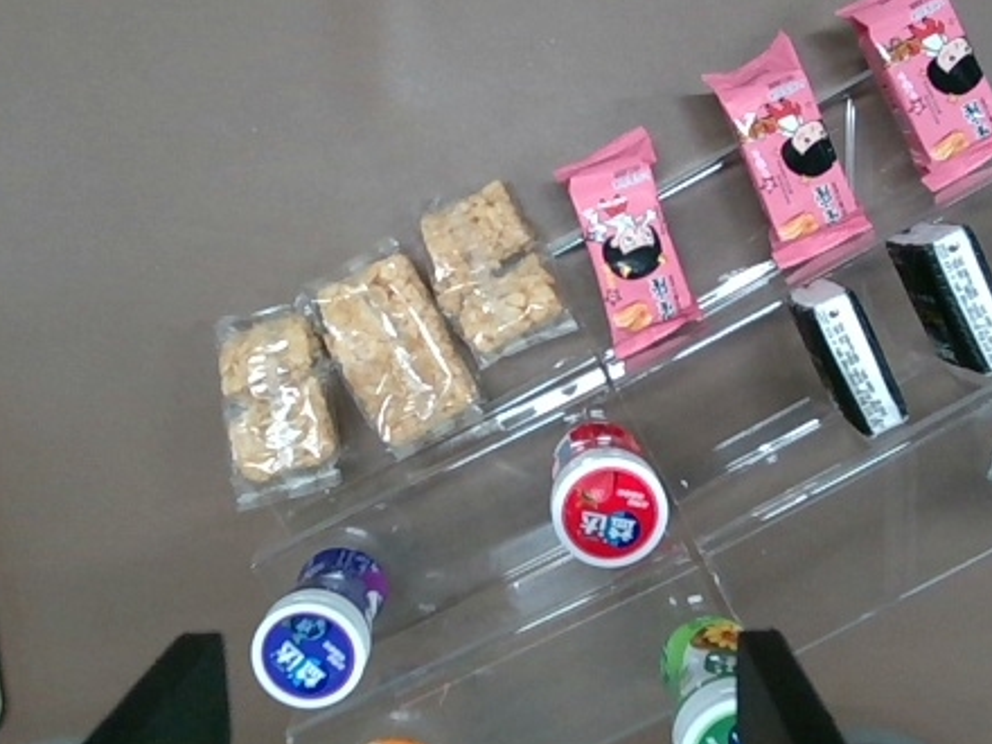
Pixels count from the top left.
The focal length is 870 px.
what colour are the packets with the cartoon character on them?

pink

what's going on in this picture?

a gripper is held over a clear stepped display rack with wrapped snacks and small round-lidded containers on it.

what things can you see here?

clear-wrapped crispy snack bars, packets with a cartoon character, small dark packages with white labels, round-lidded containers, a clear rack and two gripper fingers.

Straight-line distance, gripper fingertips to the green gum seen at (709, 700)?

9.5 in

